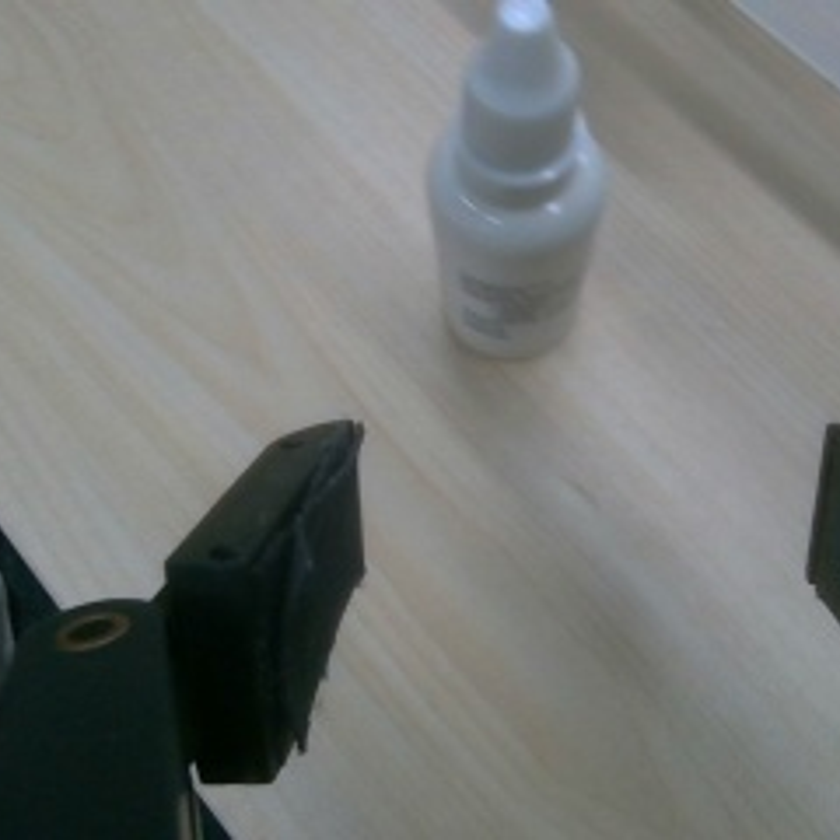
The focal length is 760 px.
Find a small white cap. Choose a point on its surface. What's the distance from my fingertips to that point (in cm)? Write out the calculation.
Where the fingertips would meet: at (576, 464), depth ≈ 11.2 cm
Small white cap: at (519, 99), depth ≈ 10.2 cm
Forward = object depth - fingertip depth = 10.2 - 11.2 = -1.0 cm
Right of the fingertips ≈ -0.8 cm
Down from the fingertips ≈ -5.0 cm
Total distance = sqrt(forward^2 + right^2 + down^2) = sqrt((-1.0)^2 + (-0.8)^2 + (-5.0)^2) = 5.2 cm
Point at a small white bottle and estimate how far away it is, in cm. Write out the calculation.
Location: (516, 183)
Edges: (428, 178), (607, 178)
Span in the image = 607 - 428 = 179 px
Physical span ≈ 2.9 cm
Distance = focal length * physical span / span in the image = 760 * 2.9 / 179 = 12.3 cm
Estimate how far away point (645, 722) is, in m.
0.149
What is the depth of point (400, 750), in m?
0.146
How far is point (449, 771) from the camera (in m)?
0.145
